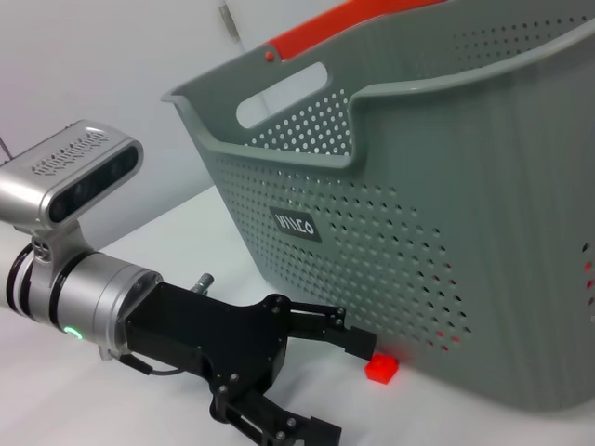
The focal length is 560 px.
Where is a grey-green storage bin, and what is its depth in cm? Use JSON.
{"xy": [447, 229], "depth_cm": 26.2}
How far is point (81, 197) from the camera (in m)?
0.326
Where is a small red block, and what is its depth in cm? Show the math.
Position in the image: (381, 369)
Edge pixels: (368, 364), (395, 373)
Apparent size = √((395 − 368)² + (373 − 364)²) = 28 px
Actual size ≈ 1.9 cm
Distance = focal length × actual size / apparent size = 560 × 1.9 / 28 = 38.0 cm
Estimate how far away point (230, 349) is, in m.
0.323
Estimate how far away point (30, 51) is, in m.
0.741
